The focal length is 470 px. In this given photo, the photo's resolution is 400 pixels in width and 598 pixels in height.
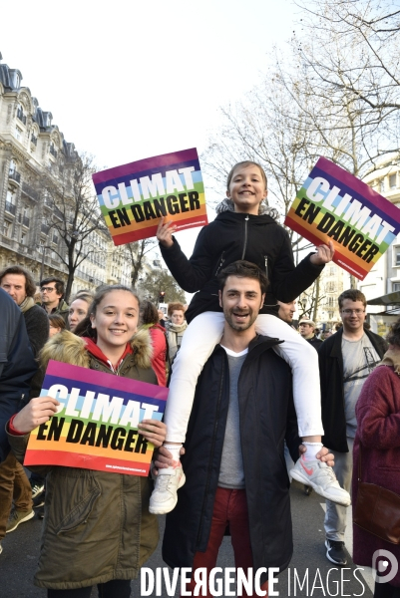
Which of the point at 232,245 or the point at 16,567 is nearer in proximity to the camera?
the point at 232,245

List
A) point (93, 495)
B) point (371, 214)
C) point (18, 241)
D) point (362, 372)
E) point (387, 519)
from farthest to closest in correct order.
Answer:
point (18, 241) > point (362, 372) > point (371, 214) > point (387, 519) > point (93, 495)

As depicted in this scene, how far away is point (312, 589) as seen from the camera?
3652mm

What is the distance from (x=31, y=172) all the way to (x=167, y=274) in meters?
23.2

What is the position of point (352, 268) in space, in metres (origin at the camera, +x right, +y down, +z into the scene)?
(1.03, -0.21, 3.19)

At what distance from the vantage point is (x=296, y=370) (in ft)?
8.39

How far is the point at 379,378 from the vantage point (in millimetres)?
2908

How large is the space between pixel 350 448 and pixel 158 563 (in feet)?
6.66

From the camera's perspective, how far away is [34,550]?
4059 millimetres

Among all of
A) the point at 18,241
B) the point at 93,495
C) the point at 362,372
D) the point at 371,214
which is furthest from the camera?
the point at 18,241

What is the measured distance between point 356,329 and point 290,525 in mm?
2599

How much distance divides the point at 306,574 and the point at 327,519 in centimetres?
57

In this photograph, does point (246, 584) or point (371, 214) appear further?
point (371, 214)

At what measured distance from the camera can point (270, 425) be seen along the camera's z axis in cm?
245

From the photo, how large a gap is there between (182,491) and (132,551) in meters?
0.37

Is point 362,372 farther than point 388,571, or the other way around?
point 362,372

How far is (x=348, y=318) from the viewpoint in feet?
15.4

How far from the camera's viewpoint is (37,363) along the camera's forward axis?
257cm

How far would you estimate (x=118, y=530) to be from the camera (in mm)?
2346

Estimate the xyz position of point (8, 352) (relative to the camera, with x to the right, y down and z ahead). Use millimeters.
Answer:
(-971, 271, 2389)

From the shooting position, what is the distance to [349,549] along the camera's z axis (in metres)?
4.34

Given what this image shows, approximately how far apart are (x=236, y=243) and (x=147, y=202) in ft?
2.47

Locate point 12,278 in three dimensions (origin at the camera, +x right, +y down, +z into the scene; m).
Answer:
(-1.93, -0.21, 4.84)
